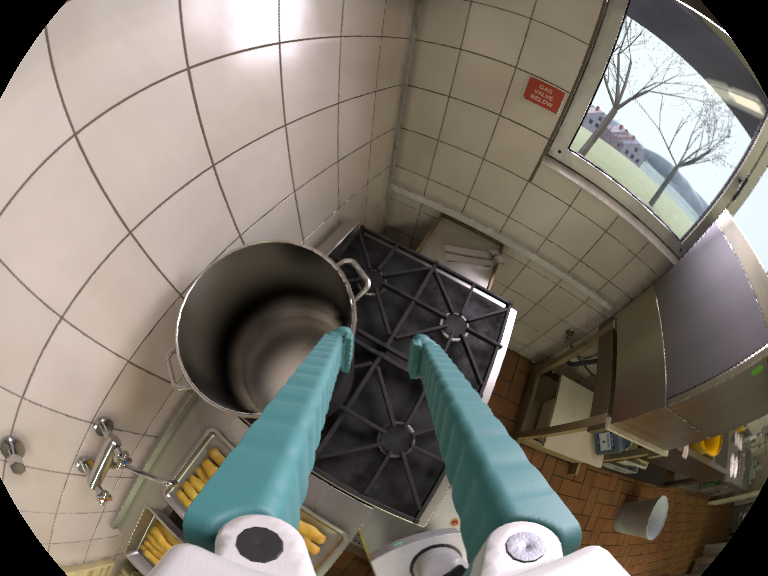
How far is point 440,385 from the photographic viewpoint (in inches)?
6.06

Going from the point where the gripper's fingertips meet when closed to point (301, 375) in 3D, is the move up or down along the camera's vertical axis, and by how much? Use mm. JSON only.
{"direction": "up", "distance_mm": 23}

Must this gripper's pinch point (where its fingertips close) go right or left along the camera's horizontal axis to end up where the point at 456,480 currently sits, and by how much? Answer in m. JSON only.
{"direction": "right", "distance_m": 0.033}

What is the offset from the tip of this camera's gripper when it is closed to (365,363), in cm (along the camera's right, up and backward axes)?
(-4.5, -12.4, -36.3)

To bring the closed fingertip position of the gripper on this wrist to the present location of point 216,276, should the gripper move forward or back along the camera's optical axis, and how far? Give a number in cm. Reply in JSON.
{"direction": "forward", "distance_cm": 13.5}

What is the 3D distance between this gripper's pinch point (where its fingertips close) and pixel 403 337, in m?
0.426

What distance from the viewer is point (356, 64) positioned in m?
0.529

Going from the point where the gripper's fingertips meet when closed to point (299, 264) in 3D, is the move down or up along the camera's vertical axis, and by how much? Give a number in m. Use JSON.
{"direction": "up", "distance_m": 0.122}

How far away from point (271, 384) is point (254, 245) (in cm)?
36.1

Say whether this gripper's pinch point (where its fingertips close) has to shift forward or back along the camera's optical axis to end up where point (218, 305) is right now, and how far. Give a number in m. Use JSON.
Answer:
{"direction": "forward", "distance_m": 0.172}

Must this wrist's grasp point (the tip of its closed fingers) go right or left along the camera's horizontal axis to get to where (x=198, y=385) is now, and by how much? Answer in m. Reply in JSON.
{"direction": "left", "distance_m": 0.283}

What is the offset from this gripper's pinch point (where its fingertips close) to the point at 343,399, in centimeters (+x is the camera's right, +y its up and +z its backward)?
(-9.1, -18.6, -26.6)

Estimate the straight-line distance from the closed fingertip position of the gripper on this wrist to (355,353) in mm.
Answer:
440

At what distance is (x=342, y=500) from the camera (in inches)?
19.47

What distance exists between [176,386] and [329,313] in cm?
39.8

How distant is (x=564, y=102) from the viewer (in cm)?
54.7

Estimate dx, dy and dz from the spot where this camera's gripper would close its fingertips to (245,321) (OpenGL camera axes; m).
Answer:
(-0.345, -0.010, -0.289)

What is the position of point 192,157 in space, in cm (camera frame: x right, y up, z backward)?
(-33.7, 22.9, -32.5)

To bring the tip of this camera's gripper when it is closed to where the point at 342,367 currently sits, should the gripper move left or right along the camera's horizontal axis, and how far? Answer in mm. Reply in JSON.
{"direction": "left", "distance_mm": 40}

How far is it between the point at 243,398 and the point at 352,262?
16.19 inches
